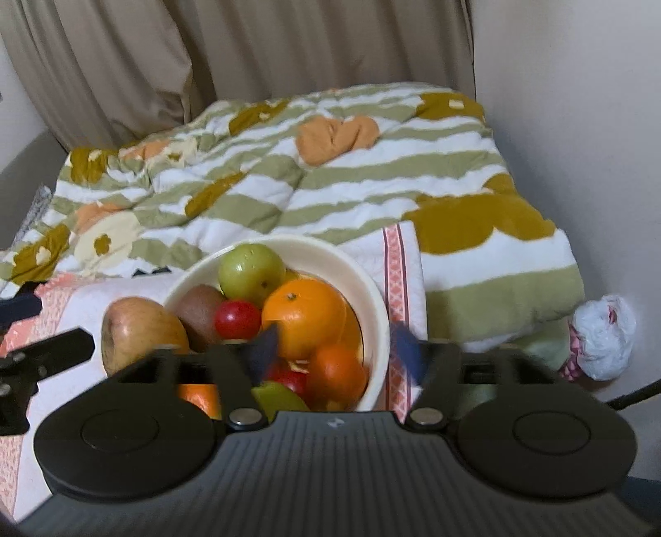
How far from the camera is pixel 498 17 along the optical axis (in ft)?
1.95

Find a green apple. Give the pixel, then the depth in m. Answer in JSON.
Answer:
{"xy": [251, 273], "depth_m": 0.226}

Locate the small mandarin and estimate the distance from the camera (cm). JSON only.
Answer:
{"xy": [337, 374], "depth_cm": 16.8}

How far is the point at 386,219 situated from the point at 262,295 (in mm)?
293

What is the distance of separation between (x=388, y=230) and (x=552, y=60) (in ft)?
2.00

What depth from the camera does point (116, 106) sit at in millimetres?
1044

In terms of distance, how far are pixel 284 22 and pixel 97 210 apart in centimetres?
97.7

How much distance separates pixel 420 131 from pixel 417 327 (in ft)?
2.10

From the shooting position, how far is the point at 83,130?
113.7cm

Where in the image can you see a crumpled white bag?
[603, 337]

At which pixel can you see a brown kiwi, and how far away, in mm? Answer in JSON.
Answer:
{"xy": [200, 310], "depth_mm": 217}

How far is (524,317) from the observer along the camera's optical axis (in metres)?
0.33

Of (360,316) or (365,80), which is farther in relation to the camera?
(365,80)

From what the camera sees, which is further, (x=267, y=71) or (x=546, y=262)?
(x=267, y=71)

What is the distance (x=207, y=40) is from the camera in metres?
0.95

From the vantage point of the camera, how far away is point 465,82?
3.224ft

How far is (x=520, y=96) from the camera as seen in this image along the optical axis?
2.175 ft

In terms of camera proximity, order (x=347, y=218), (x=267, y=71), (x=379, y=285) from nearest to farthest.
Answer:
1. (x=379, y=285)
2. (x=347, y=218)
3. (x=267, y=71)

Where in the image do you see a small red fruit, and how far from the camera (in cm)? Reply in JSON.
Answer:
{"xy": [236, 319], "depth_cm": 19.9}

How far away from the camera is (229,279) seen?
232 millimetres

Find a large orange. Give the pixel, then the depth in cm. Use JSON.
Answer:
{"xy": [304, 316], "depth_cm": 19.0}

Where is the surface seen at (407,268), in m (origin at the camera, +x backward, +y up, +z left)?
(-0.258, -0.010, -0.061)

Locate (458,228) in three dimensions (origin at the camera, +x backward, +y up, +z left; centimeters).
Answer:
(-38.8, 3.8, -16.4)
